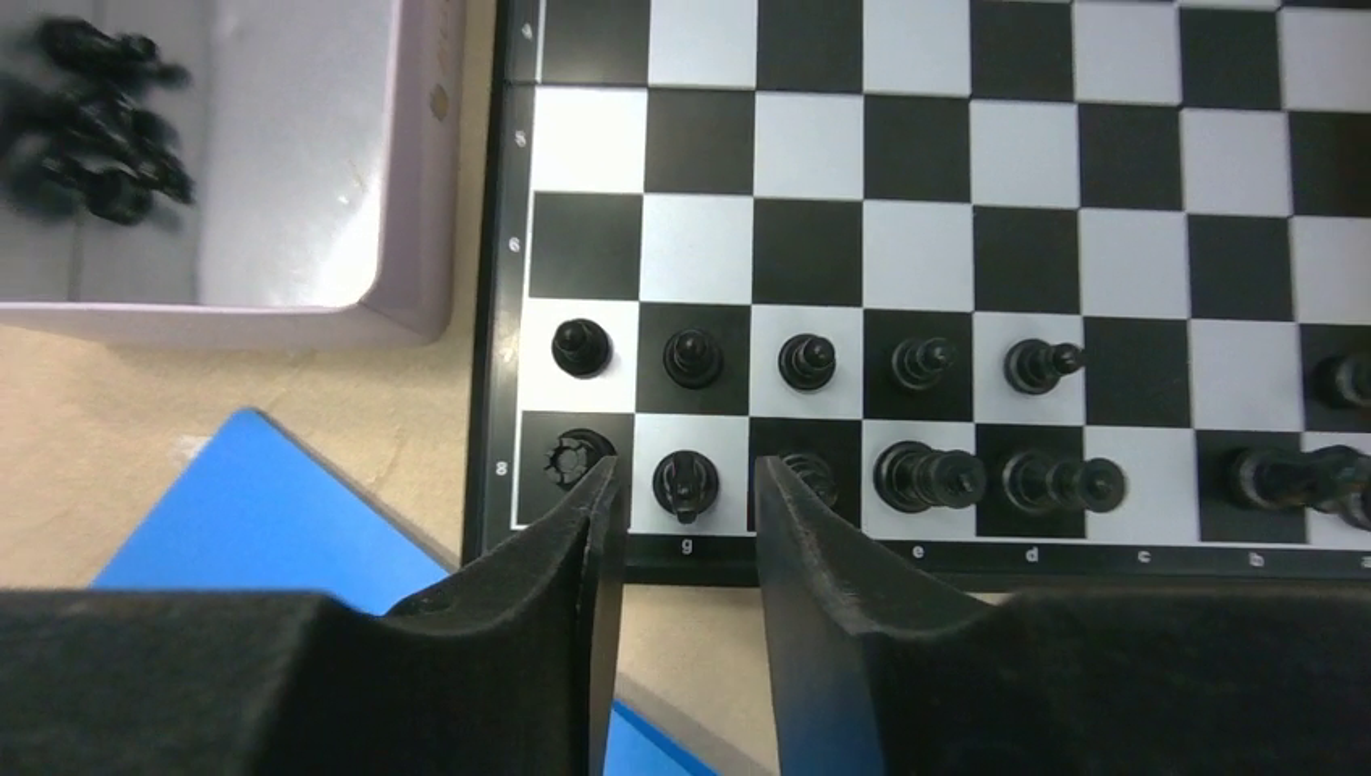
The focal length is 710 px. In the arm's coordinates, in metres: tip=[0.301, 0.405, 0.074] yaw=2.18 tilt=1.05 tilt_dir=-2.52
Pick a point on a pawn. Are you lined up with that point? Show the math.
Pawn: pixel (1040, 362)
Spot straight below the gripper: (694, 478)
Error right in the image ≈ 0.094 m
Error up in the image ≈ 0.030 m
Image right, in the arm's axes = (cos(yaw), sin(yaw)) = (cos(2.18), sin(2.18)) = (-0.572, 0.820)
Image up, in the arm's axes = (-sin(yaw), cos(yaw)) = (-0.820, -0.572)
Move = error right × image right + error up × image up = 0.094 × (-0.572, 0.820) + 0.030 × (-0.820, -0.572) = (-0.078, 0.060) m
Goal = tip + move = (0.301, 0.405) + (-0.078, 0.060) = (0.223, 0.465) m
Length of the move = √((-0.078)² + 0.060²) = 0.098 m
Lined up (within 0.02 m)? 0.098 ≥ 0.02, so no
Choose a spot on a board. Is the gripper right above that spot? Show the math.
Board: pixel (983, 173)
Spot straight below the gripper: (694, 478)
Error right in the image ≈ 0.084 m
Error up in the image ≈ 0.088 m
Image right, in the arm's axes = (cos(yaw), sin(yaw)) = (cos(2.18), sin(2.18)) = (-0.572, 0.820)
Image up, in the arm's axes = (-sin(yaw), cos(yaw)) = (-0.820, -0.572)
Move = error right × image right + error up × image up = 0.084 × (-0.572, 0.820) + 0.088 × (-0.820, -0.572) = (-0.120, 0.019) m
Goal = tip + move = (0.301, 0.405) + (-0.120, 0.019) = (0.181, 0.424) m
Length of the move = √((-0.120)² + 0.019²) = 0.121 m
Lined up (within 0.02 m)? 0.121 ≥ 0.02, so no
